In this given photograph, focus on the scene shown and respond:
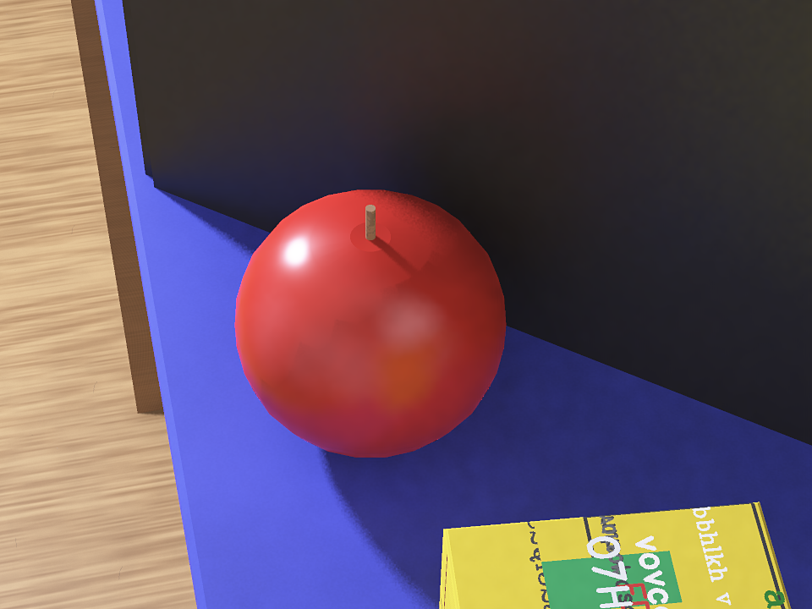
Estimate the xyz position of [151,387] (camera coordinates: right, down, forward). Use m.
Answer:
(-0.199, 0.065, 1.389)

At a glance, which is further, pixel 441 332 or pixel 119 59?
pixel 119 59

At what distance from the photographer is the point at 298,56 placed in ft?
1.562

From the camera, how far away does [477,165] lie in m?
0.472

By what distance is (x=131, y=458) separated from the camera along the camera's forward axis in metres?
1.379

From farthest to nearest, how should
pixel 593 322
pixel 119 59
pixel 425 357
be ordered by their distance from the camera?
pixel 119 59 > pixel 593 322 > pixel 425 357

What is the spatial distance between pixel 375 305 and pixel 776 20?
0.385 feet

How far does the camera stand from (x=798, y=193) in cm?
42.6

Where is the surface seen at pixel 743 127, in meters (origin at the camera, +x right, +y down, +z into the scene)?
(0.080, -0.042, 0.420)

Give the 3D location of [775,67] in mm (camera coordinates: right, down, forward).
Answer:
(84, -54, 403)

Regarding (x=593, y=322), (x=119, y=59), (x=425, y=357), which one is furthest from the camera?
(x=119, y=59)

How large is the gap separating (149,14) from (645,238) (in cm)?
15.2

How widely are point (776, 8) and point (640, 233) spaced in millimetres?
86

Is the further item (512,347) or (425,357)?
(512,347)

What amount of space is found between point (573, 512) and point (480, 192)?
0.293 ft

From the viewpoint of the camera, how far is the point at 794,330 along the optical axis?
0.458 meters

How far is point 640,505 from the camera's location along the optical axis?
1.547ft

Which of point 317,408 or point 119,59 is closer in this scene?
point 317,408

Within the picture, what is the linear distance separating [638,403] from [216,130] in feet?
0.473

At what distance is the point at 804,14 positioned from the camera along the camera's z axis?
1.277ft

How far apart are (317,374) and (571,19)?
10.6cm

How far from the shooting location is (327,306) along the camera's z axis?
43.6cm

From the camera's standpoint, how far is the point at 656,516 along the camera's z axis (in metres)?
0.370
